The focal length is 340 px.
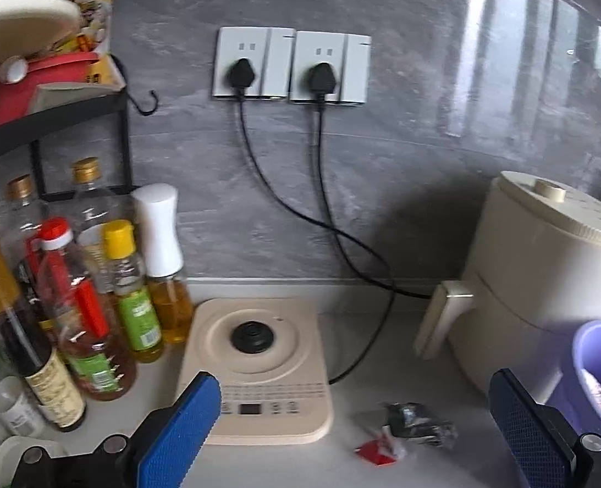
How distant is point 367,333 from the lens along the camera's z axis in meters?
0.466

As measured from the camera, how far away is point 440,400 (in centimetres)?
35.3

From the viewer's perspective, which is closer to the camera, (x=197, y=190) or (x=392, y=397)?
(x=392, y=397)

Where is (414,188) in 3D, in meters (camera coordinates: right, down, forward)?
(0.152, -0.078, 0.436)

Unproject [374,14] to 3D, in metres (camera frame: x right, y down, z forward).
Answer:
(0.074, -0.276, 0.328)

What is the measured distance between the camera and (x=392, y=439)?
1.002ft

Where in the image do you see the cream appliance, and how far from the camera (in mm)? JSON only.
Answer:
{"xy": [545, 290], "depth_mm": 265}

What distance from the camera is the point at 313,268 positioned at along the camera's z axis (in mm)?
486

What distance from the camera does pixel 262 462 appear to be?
286 mm

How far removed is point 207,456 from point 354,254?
0.328m

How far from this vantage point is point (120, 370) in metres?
0.340

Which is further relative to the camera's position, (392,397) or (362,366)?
(362,366)

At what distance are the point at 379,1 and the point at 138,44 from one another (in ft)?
0.941

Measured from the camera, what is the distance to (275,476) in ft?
0.893

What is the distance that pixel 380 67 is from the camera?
0.361 metres

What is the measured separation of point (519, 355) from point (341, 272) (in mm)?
273

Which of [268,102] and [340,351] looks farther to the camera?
[340,351]

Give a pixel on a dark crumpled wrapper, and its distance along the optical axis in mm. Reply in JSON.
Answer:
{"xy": [416, 422], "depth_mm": 291}

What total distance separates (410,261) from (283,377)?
25.8 centimetres

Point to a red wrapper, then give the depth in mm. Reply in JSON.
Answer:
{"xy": [380, 449], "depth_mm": 297}
